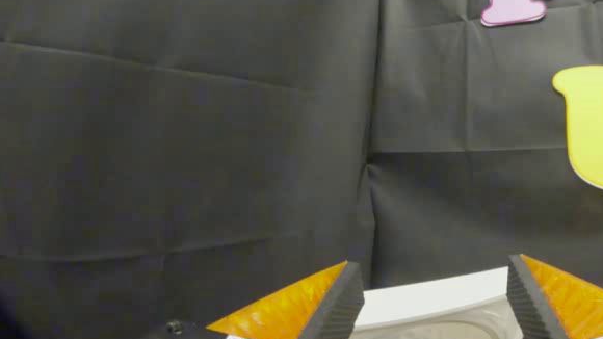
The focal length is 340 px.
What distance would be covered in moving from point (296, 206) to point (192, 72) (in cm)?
45.0

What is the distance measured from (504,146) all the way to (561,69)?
26.9 centimetres

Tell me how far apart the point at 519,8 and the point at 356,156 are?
2.297 ft

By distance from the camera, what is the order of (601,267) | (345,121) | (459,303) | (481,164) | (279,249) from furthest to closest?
(345,121)
(279,249)
(481,164)
(601,267)
(459,303)

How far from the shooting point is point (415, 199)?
34.58 inches

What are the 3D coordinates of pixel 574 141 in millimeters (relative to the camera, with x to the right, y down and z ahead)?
(593, -49, 548)

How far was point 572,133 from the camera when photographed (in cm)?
55.2

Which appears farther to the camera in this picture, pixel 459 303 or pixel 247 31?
pixel 247 31

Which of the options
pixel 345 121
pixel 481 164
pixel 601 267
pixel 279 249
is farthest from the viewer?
pixel 345 121

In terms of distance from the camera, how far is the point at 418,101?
89.6cm

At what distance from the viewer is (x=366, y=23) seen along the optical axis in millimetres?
1030

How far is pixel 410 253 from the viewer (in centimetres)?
87.8

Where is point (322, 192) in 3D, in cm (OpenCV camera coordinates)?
(5.7, 7.3, 92.4)

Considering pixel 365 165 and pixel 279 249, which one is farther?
pixel 365 165

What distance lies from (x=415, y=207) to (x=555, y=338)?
846 millimetres

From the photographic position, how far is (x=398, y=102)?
948mm

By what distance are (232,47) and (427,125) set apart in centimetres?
57.6

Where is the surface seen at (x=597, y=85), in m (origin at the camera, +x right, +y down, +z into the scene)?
(0.647, -0.197, 0.497)

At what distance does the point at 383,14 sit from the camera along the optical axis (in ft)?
3.42

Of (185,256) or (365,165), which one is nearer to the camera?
(185,256)

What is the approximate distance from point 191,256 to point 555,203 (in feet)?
2.74

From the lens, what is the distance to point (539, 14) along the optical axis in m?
0.61

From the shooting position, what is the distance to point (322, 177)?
927 mm
